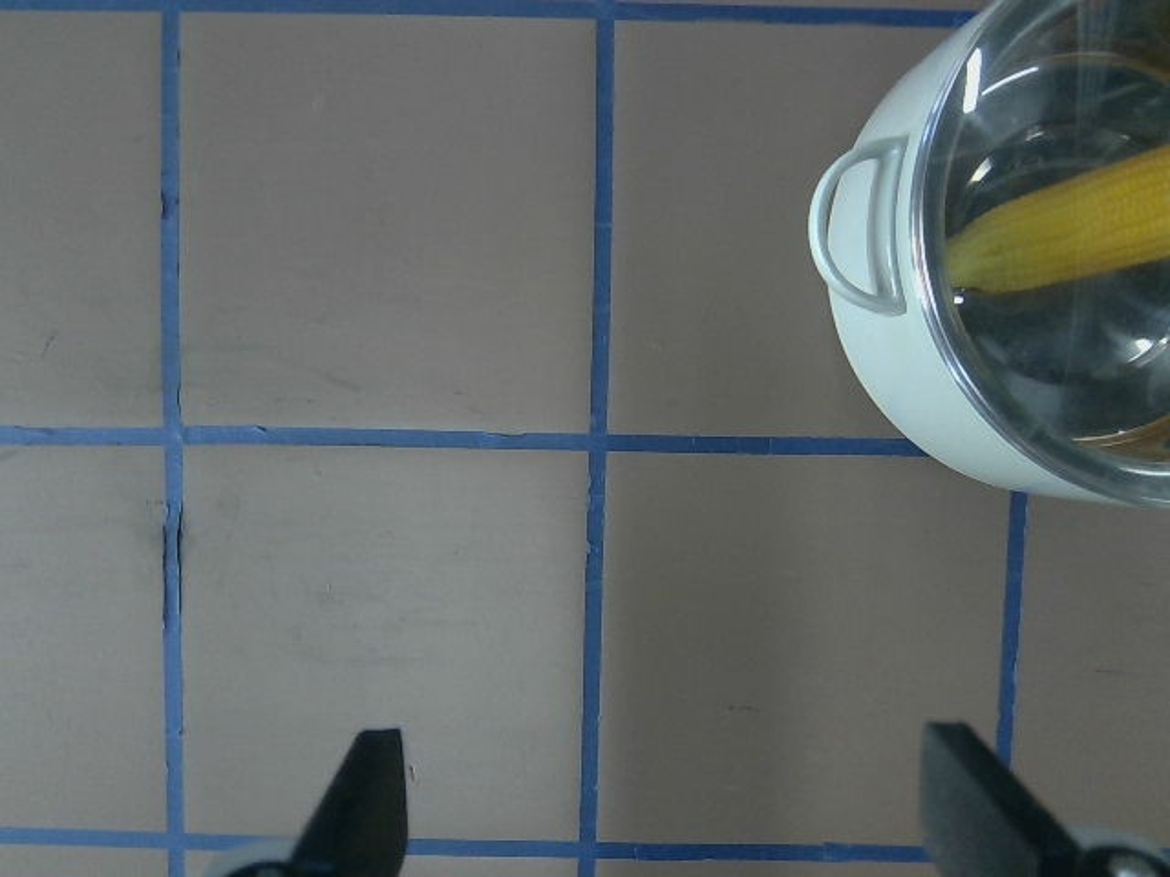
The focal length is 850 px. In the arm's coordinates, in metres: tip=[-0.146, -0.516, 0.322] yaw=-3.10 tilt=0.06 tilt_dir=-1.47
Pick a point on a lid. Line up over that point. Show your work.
Lid: pixel (1042, 178)
Going straight down, the gripper lands at: (614, 517)
Gap right in the image ≈ 0.210 m
Gap up in the image ≈ 0.173 m
Image right, in the arm's axes = (cos(yaw), sin(yaw)) = (cos(-3.10), sin(-3.10)) = (-0.999, -0.042)
Image up, in the arm's axes = (-sin(yaw), cos(yaw)) = (0.042, -0.999)
Move = gap right * image right + gap up * image up = 0.210 * (-0.999, -0.042) + 0.173 * (0.042, -0.999) = (-0.203, -0.182) m
Goal = tip + move = (-0.146, -0.516) + (-0.203, -0.182) = (-0.349, -0.698) m
Length of the move = sqrt((-0.203)^2 + (-0.182)^2) = 0.273 m
Lined up before moving (within 0.02 m)? 0.273 >= 0.02, so no
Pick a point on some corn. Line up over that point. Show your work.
Corn: pixel (1094, 223)
Going straight down, the gripper lands at: (614, 517)
Gap right in the image ≈ 0.215 m
Gap up in the image ≈ 0.143 m
Image right, in the arm's axes = (cos(yaw), sin(yaw)) = (cos(-3.10), sin(-3.10)) = (-0.999, -0.042)
Image up, in the arm's axes = (-sin(yaw), cos(yaw)) = (0.042, -0.999)
Move = gap right * image right + gap up * image up = 0.215 * (-0.999, -0.042) + 0.143 * (0.042, -0.999) = (-0.209, -0.152) m
Goal = tip + move = (-0.146, -0.516) + (-0.209, -0.152) = (-0.355, -0.668) m
Length of the move = sqrt((-0.209)^2 + (-0.152)^2) = 0.258 m
Lined up before moving (within 0.02 m)? 0.258 >= 0.02, so no
